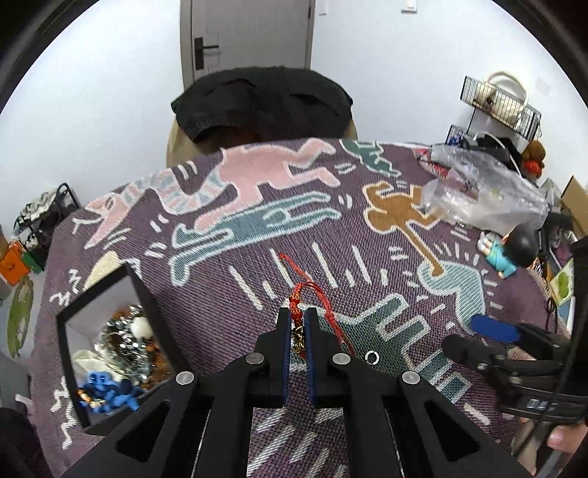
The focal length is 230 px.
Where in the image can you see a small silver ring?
(372, 357)

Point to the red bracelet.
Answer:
(296, 308)

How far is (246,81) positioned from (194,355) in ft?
1.92

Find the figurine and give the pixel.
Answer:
(509, 250)

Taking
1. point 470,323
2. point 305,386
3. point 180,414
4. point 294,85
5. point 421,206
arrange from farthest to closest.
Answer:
1. point 294,85
2. point 421,206
3. point 470,323
4. point 305,386
5. point 180,414

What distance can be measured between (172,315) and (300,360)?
12.9cm

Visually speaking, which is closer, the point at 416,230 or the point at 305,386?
the point at 305,386

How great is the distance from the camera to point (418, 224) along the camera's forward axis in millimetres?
296

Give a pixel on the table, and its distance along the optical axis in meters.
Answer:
[221, 279], 0.222 meters

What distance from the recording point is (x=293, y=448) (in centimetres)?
12.6

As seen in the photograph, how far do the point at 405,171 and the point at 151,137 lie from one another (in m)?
1.51

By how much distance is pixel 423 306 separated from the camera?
0.21 metres

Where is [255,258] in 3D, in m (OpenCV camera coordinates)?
(-0.044, 0.003, 0.242)

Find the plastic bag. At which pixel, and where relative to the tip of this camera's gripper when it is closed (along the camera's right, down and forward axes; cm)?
(481, 195), offset (29.2, -13.0, 12.6)

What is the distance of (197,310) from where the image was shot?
0.20 meters

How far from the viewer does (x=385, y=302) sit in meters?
0.21

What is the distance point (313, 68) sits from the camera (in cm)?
119.6

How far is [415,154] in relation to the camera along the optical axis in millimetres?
445

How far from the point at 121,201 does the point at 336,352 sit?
0.38m

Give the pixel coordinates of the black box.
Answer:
[151, 305]

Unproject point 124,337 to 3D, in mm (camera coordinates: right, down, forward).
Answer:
(-149, 71, 146)

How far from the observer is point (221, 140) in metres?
0.47
